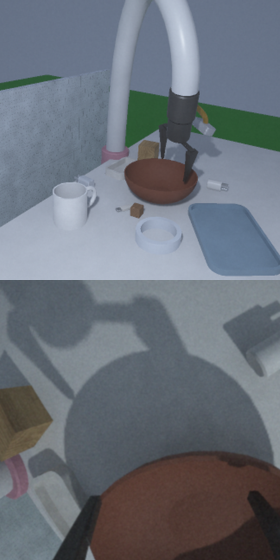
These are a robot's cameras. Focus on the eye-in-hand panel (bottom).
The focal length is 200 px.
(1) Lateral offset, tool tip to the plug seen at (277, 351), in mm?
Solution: 66 mm right
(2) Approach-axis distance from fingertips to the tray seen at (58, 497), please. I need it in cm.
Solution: 7.5 cm
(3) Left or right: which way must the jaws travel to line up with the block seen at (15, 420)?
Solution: left
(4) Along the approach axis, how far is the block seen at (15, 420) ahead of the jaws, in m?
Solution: 0.051 m
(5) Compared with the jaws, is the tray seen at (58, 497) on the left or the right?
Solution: left
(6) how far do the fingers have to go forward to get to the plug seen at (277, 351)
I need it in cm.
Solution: 2.6 cm
